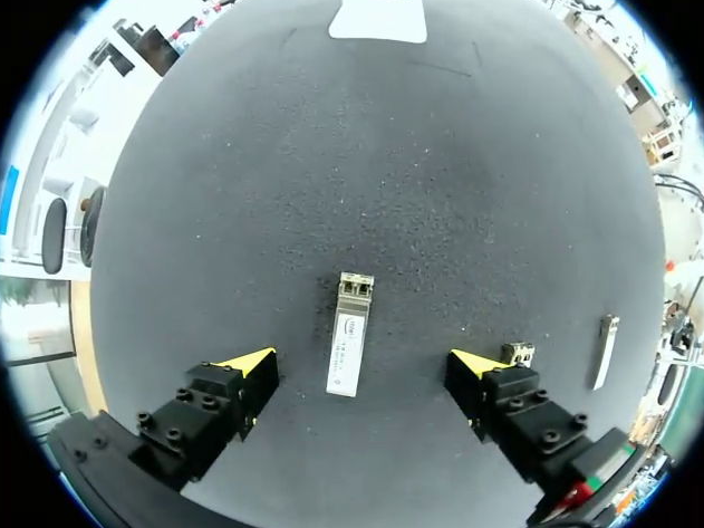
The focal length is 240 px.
Tell me how far into the scene the small silver rectangular optical module at (348, 353) sits, measured from the camera. A rough figure will do. Use a full sentence.
=> Seen from the camera, the small silver rectangular optical module at (348, 353) lies at a depth of 0.10 m.
What distance separates the spot at pixel (399, 385) from the small silver rectangular optical module at (348, 353)? A rough figure will do. Use a full sentence.
=> The straight-line distance between the spot at pixel (399, 385) and the small silver rectangular optical module at (348, 353) is 0.03 m.
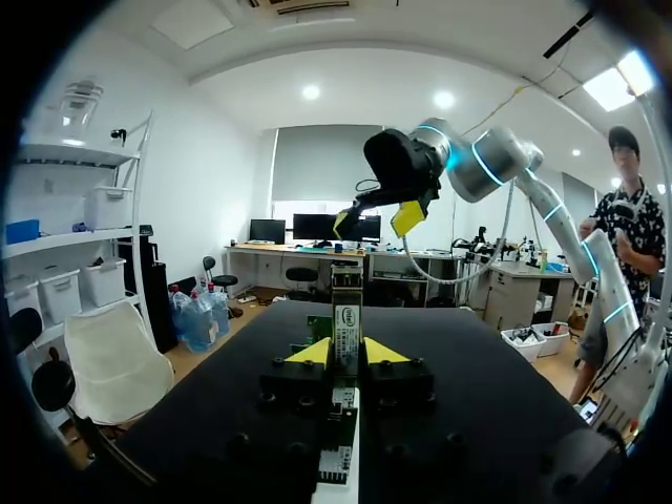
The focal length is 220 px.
Tell me how far into the scene the small silvery optical module at (348, 320) sits, measured from the camera. A rough figure will do. Use a full sentence.
=> Seen from the camera, the small silvery optical module at (348, 320) lies at a depth of 0.11 m.
What distance separates the small silvery optical module at (348, 320) from the spot at pixel (288, 153)? A rough figure will do. Use a full sentence.
=> The straight-line distance between the small silvery optical module at (348, 320) and the spot at pixel (288, 153) is 3.50 m.
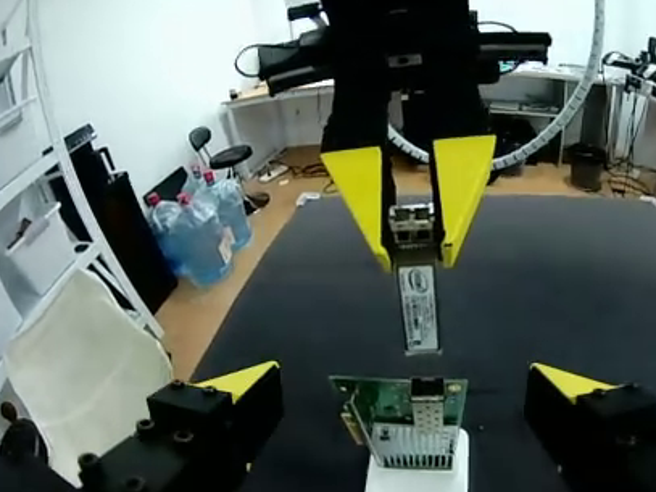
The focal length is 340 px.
Tell me how far into the scene the spot at pixel (273, 325) sits, measured from the camera. A rough figure will do. Use a full sentence.
=> Seen from the camera, the spot at pixel (273, 325) lies at a depth of 0.40 m.
What distance separates the optical module at (419, 310) from the spot at pixel (610, 18)? A rough figure will do. Use a full sentence.
=> The straight-line distance between the optical module at (419, 310) and the spot at pixel (610, 18) is 3.03 m.
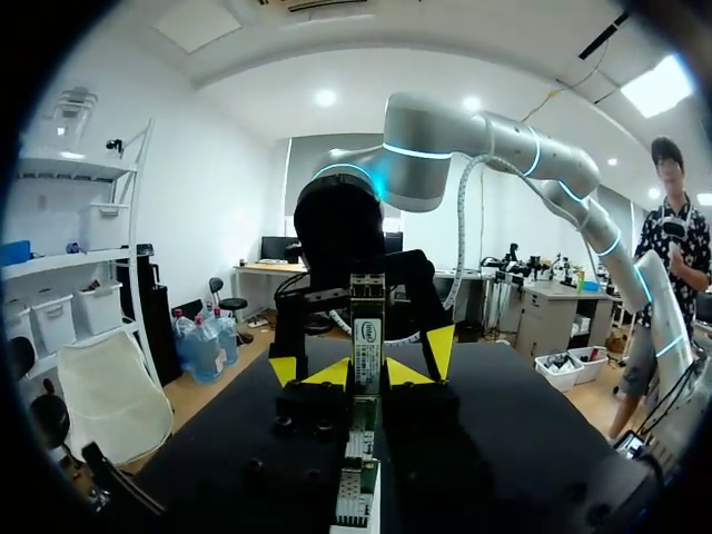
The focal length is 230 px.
Tell me how far into the scene the optical module at (367, 327) sits, measured from the camera. A rough figure will do. Use a full sentence.
=> Seen from the camera, the optical module at (367, 327) lies at a depth of 0.10 m.
What distance separates the optical module at (367, 327) from the spot at pixel (445, 223)? A rough figure will do. Use a full sentence.
=> The straight-line distance between the optical module at (367, 327) and the spot at pixel (445, 223) is 2.97 m.
